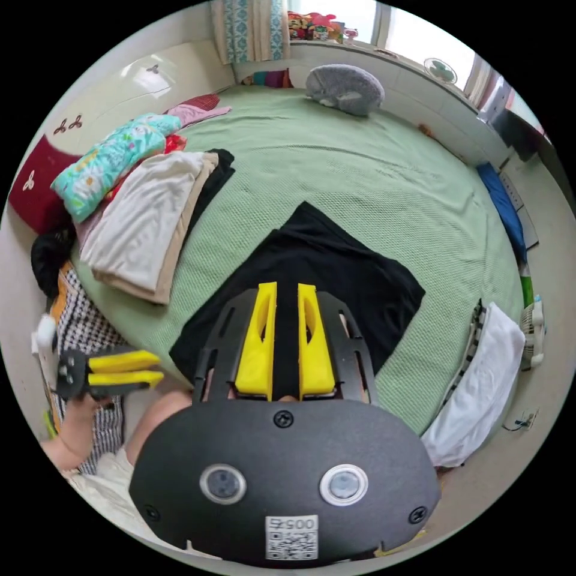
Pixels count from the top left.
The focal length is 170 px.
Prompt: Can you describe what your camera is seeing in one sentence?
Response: A black gripper with yellow jaws is over a dark piece of fabric laid out on a bed, with folded clothes to the left, a white garment to the right and a second yellow-jawed gripper at the lower left.

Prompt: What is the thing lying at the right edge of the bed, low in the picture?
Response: It's a white piece of clothing or cloth.

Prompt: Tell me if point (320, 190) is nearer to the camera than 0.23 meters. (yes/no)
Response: no

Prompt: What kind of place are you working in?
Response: A bedroom

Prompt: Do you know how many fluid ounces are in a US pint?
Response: 16 fluid ounces

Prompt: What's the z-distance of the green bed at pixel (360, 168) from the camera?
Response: 0.391 meters from the camera.

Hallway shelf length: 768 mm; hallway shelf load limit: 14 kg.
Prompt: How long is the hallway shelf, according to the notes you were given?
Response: The hallway shelf is 768 mm long.

